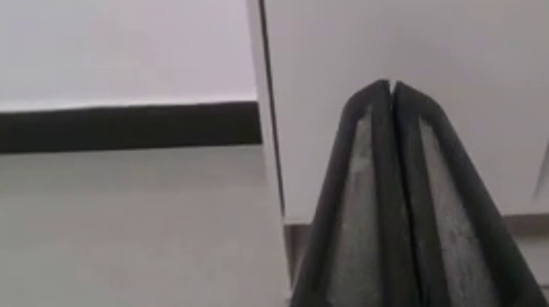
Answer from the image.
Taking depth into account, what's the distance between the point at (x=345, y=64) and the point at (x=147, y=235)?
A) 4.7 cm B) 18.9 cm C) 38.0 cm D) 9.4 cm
C)
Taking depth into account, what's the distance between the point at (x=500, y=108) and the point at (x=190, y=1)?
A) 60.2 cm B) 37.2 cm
B)
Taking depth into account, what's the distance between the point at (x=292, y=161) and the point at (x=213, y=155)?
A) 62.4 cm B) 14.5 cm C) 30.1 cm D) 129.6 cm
C)
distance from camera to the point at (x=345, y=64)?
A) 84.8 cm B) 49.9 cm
B)
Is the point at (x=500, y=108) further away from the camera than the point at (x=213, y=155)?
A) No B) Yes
A)
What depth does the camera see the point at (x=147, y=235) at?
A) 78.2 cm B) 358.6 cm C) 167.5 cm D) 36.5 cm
A)
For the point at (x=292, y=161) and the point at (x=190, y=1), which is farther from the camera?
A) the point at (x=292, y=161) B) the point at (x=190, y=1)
B)
